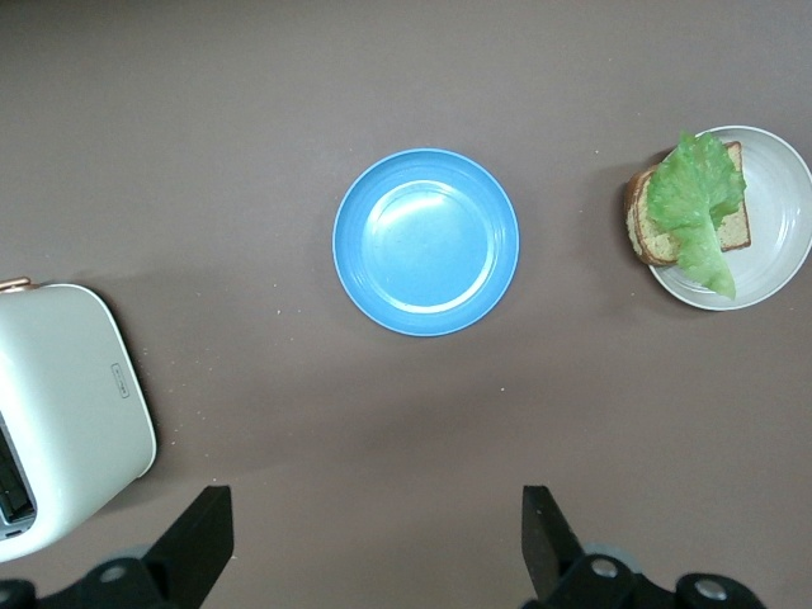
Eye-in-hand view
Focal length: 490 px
Prompt: If the photo were rotated 90 degrees clockwise, which would be further right: the slice @ 655,248 or the cream toaster @ 78,438?
Options: the cream toaster | the slice
Response: the slice

Prompt: Scanning the photo from the right edge inward, does the cream toaster @ 78,438 show up later than the slice @ 655,248?
Options: no | yes
Response: yes

Prompt: Drawing a vertical divider line midway between the green lettuce leaf @ 698,184 and the cream toaster @ 78,438, which side of it is the green lettuce leaf @ 698,184 on, right or left?
Options: left | right
Response: right

